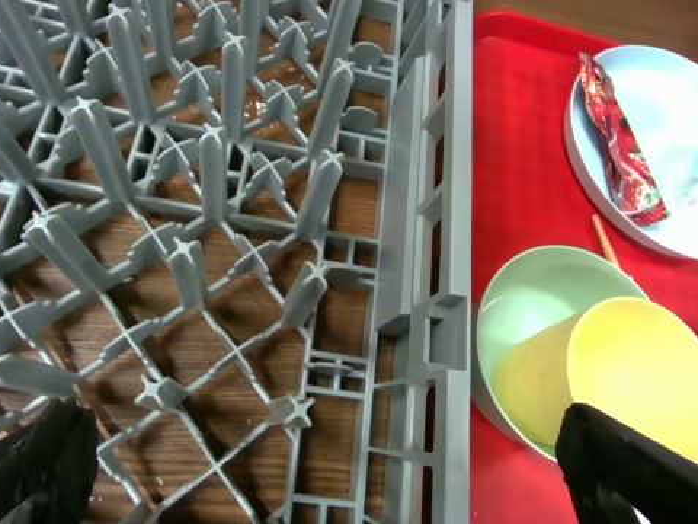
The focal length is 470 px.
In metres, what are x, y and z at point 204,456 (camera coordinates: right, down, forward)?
(-0.075, 0.100, 0.239)

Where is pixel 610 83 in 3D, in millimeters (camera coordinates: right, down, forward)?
(203, -139, 375)

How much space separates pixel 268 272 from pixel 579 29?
0.364 metres

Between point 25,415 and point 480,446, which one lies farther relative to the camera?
point 480,446

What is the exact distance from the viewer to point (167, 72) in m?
0.304

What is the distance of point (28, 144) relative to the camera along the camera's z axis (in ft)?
0.857

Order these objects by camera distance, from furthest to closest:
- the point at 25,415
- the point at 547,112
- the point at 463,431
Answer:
the point at 547,112 → the point at 25,415 → the point at 463,431

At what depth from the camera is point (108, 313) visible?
0.250m

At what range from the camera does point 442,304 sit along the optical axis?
0.204 metres

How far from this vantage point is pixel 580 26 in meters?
0.420

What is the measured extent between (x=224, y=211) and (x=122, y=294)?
0.239ft

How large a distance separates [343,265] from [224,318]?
74 millimetres

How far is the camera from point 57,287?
247 mm

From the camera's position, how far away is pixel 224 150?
20.5cm

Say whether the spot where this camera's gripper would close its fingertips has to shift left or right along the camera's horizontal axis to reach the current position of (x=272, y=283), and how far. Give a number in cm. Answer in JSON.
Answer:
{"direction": "left", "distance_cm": 4.0}

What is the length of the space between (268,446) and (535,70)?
0.345 metres

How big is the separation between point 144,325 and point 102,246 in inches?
2.64

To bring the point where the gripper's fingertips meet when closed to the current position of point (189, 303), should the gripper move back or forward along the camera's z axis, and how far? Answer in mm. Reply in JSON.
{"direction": "forward", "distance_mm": 139}

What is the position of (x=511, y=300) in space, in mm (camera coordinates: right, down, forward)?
(102, 25, 304)

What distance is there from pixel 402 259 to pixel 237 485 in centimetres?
14.4

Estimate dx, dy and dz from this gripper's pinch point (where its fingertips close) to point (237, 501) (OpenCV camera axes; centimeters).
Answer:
(-4.9, 8.2, 12.9)

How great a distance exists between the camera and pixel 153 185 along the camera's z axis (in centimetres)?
26.6

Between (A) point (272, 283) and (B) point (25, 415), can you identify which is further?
(A) point (272, 283)

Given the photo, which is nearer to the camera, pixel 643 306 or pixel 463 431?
pixel 463 431

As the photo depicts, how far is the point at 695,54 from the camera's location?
0.445 metres

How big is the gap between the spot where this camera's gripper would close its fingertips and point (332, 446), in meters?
0.175

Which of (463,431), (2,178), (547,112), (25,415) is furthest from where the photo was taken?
(547,112)
